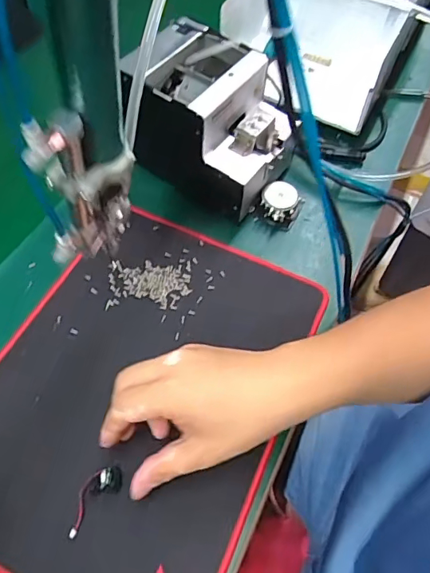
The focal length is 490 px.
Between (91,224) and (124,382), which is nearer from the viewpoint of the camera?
(91,224)

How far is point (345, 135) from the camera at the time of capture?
24.81 inches

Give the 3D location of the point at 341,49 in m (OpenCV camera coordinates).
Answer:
(0.198, -0.371, 0.709)

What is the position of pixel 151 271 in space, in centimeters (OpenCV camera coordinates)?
(-6.9, -1.9, 53.5)

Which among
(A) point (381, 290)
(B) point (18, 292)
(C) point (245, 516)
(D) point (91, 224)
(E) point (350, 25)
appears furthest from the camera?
(A) point (381, 290)

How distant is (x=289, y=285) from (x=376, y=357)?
0.158 metres

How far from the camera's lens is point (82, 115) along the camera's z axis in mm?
255

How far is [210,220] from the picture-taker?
1.835ft

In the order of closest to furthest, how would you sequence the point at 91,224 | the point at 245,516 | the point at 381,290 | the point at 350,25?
the point at 91,224, the point at 245,516, the point at 350,25, the point at 381,290

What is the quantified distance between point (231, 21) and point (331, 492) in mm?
674

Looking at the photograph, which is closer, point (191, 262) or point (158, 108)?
point (158, 108)

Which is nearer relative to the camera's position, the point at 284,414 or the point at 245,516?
the point at 284,414

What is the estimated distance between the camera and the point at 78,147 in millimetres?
265

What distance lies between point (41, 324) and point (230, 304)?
191mm

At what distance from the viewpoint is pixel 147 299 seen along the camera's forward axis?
1.705ft

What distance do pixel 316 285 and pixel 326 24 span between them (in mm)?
420

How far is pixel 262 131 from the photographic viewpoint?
51.3 centimetres

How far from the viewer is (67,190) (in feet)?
0.936

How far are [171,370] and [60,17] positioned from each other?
255 mm

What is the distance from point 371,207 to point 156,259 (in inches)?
10.66

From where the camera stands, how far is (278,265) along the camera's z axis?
21.54 inches

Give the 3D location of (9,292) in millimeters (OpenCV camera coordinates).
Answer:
(-213, 4, 521)

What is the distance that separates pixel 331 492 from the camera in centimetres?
57.9
